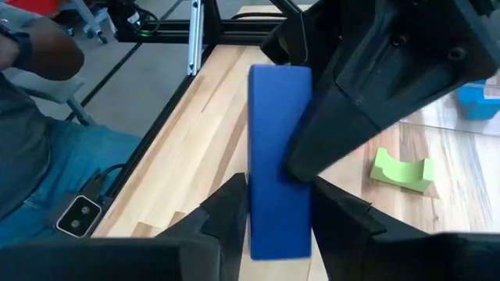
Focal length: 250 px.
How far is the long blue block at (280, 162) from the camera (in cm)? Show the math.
Physical size: about 7.3 cm
Endpoints: (280, 66), (280, 258)
Size in the image = 258 - 66 = 192 px
Distance = focal length * physical size / size in the image = 250 * 7.3 / 192 = 9.5 cm
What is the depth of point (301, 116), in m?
0.094
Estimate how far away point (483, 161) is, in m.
0.302
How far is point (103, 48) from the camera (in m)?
2.319
